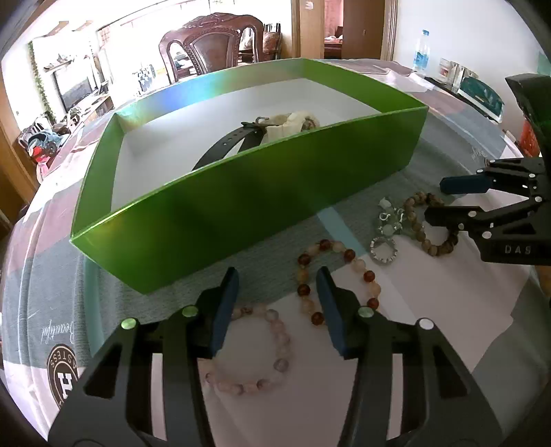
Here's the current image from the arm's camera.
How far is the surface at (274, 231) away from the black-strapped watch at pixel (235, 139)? about 7.8 cm
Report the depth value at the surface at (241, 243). about 13.4 cm
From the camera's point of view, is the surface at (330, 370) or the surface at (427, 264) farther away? the surface at (427, 264)
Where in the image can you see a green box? (258, 206)
